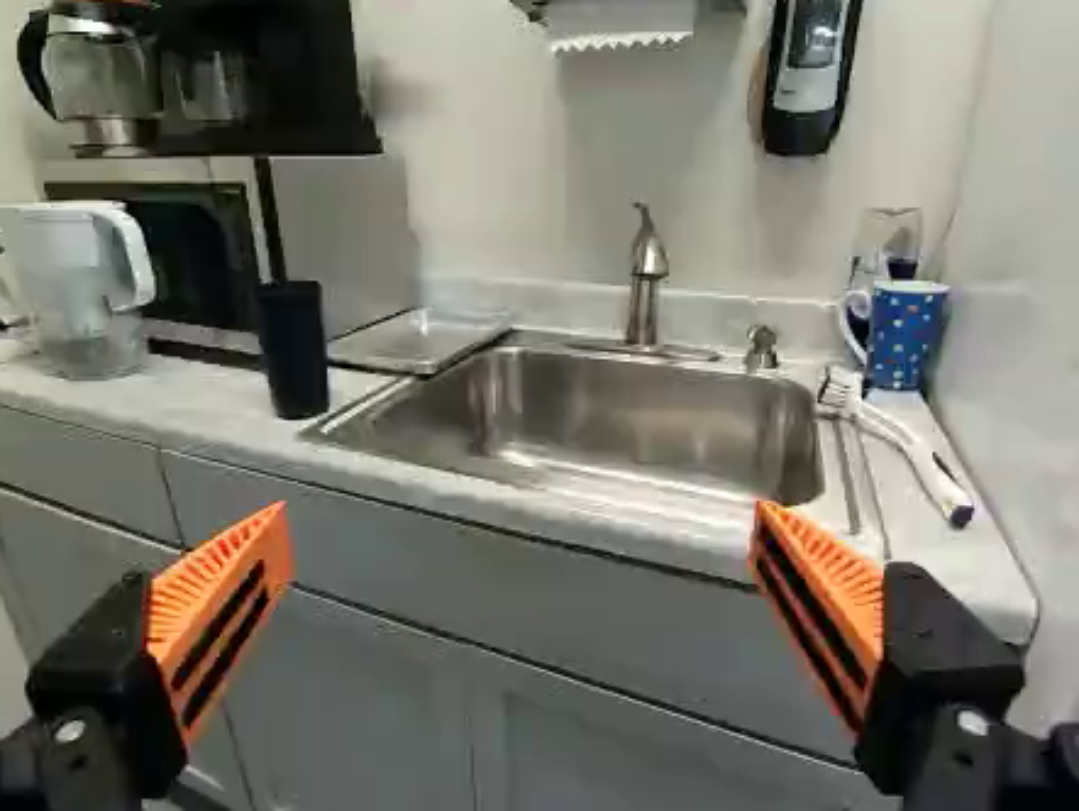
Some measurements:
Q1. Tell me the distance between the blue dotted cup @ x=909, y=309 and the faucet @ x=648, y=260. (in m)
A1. approximately 0.374 m

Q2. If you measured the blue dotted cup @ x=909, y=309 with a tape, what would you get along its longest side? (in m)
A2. approximately 0.145 m

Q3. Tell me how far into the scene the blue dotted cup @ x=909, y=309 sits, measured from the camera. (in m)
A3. approximately 0.746 m

